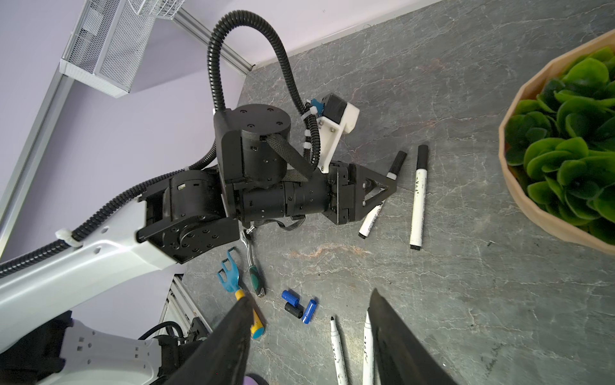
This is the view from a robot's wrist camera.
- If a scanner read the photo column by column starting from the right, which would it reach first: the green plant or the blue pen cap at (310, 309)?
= the green plant
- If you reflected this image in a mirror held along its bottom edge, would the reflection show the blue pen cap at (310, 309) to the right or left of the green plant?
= left
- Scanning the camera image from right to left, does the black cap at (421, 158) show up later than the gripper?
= no
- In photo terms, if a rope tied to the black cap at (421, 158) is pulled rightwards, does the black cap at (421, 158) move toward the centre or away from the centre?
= away from the centre
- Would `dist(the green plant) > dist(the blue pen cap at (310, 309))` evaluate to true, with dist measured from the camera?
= no
